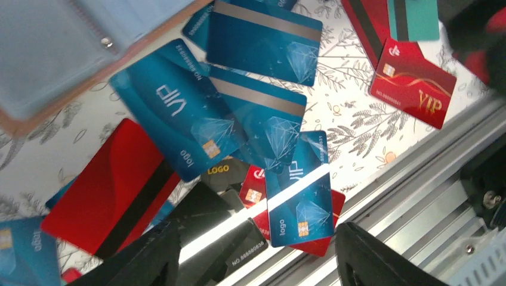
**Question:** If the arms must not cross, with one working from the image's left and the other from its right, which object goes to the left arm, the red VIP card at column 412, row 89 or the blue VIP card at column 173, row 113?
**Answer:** the blue VIP card

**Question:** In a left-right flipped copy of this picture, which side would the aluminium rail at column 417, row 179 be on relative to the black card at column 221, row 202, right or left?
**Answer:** left

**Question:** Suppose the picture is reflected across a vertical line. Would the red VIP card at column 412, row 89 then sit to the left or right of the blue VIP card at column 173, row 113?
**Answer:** left

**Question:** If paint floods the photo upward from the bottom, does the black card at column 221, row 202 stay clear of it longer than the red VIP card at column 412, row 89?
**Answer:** no

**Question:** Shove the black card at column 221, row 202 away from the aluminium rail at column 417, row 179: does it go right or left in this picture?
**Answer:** left

